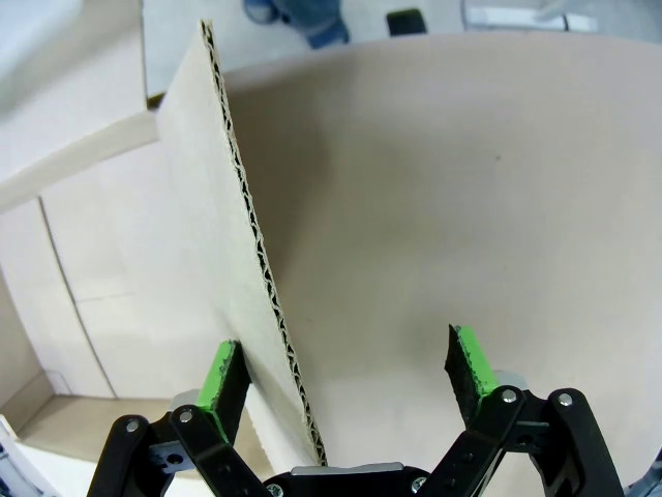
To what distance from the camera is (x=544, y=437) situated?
3.36 inches

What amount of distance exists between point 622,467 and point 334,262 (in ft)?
1.644

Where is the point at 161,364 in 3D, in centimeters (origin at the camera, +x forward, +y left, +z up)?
(33.8, 16.9, -10.7)

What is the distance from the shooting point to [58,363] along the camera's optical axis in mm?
363

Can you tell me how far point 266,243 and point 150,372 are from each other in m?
0.194

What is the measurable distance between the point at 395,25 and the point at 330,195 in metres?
0.136

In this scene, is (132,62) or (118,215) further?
(118,215)

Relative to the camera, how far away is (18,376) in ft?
1.071

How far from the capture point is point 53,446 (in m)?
0.283

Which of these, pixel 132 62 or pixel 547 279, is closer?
pixel 132 62

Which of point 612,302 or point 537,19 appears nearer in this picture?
point 537,19

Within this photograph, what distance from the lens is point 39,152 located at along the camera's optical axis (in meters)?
0.166

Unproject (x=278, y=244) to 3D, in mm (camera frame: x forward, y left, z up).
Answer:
(290, 41, 10)

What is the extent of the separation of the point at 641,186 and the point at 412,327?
242 mm

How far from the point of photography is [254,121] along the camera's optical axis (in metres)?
0.262

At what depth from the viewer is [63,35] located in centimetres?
15.2

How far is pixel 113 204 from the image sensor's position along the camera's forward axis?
0.946 feet
